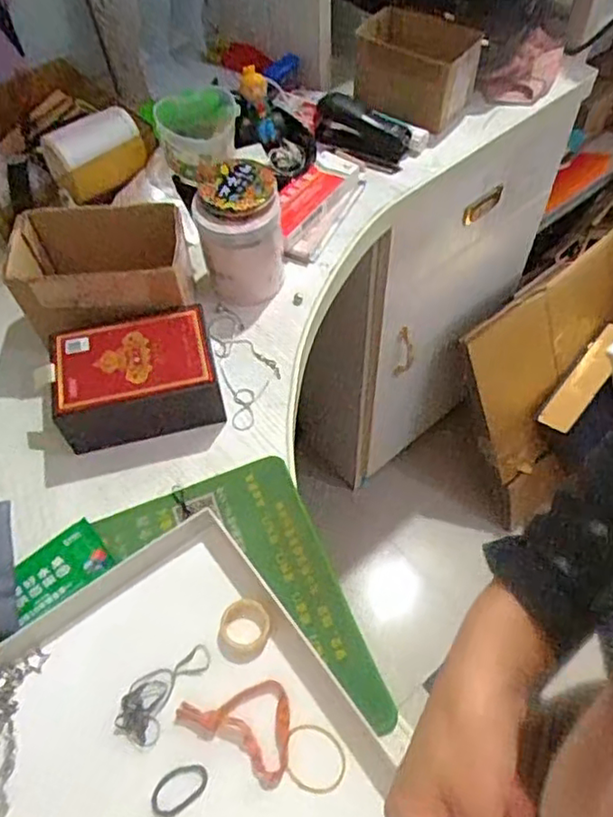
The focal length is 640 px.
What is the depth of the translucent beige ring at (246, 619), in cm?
47.6
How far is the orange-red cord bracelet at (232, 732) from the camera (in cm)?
44.8
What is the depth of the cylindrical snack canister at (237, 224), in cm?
63.5
